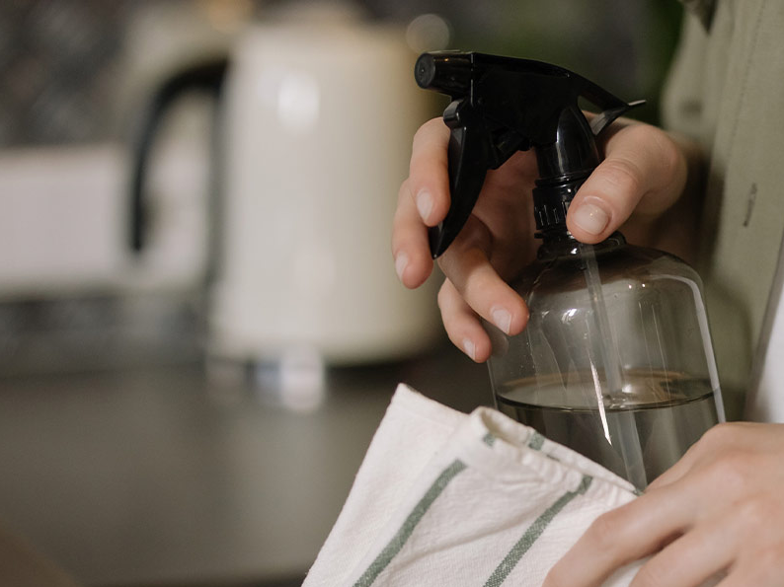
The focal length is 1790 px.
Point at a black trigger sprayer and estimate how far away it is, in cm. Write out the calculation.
Location: (576, 292)
Edge pixels: (475, 52), (661, 470)
Apparent size = sqrt((661 - 475)^2 + (470 - 52)^2) = 458 px
Physical size: about 15.8 cm
Distance from the camera = focal length * physical size / apparent size = 1790 * 15.8 / 458 = 61.8 cm
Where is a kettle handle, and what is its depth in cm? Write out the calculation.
Location: (147, 134)
Edge pixels: (131, 253), (199, 62)
Apparent size = sqrt((199 - 131)^2 + (253 - 62)^2) = 203 px
Physical size: about 13.9 cm
Distance from the camera = focal length * physical size / apparent size = 1790 * 13.9 / 203 = 122.6 cm
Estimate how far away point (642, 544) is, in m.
0.531
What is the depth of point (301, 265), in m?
1.216
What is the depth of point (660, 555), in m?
0.528
